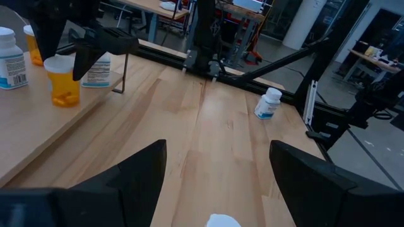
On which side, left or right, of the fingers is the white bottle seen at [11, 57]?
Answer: left
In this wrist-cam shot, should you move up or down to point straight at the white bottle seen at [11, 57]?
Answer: up
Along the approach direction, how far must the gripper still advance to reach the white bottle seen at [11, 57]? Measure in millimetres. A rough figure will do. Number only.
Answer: 208
